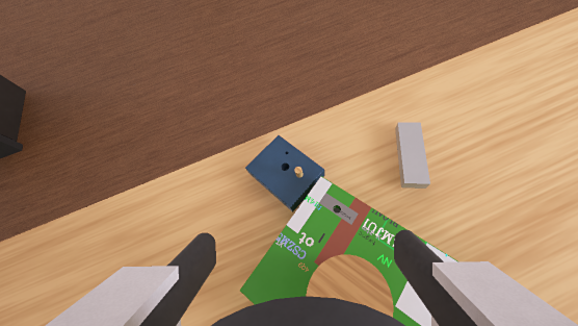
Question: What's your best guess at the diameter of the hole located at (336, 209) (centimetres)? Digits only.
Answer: 0.8

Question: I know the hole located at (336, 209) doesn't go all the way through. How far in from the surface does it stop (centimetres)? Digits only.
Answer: 1.0

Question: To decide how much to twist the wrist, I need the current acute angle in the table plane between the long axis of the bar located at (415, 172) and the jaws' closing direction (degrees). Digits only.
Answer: 85

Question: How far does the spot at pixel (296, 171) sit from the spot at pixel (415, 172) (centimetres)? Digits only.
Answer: 13.0

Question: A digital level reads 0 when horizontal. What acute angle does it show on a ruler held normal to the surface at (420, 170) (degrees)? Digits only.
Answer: 90

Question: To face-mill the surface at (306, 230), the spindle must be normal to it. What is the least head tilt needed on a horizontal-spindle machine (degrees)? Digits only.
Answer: 90

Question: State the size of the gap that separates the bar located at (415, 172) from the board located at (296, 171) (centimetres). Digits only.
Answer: 8.7

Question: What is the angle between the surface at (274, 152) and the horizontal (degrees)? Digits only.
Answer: 0

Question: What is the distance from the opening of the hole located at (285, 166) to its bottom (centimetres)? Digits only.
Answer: 1.8

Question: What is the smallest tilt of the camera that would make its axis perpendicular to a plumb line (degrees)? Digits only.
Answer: 64

